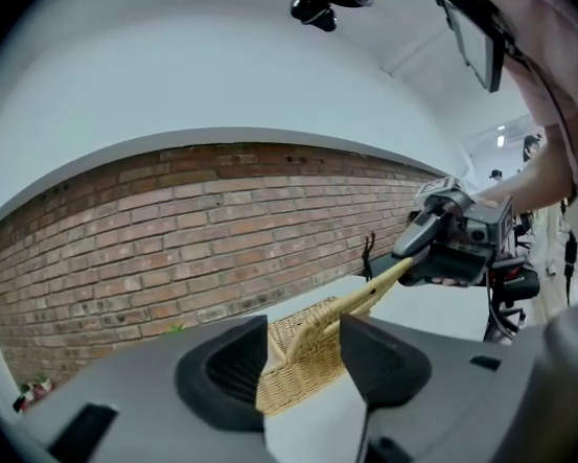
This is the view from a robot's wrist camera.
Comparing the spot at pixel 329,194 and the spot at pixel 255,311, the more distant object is the spot at pixel 329,194.
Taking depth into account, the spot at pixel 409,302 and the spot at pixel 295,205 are 58.0 centimeters apart.
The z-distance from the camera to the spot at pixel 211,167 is 59.7 centimeters.
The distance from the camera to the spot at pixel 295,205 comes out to 70.7 centimeters.
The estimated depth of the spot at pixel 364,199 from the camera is 89.8 centimeters.
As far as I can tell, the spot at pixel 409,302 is 37.8 centimeters from the camera.
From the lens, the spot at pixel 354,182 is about 89.3 centimeters away.
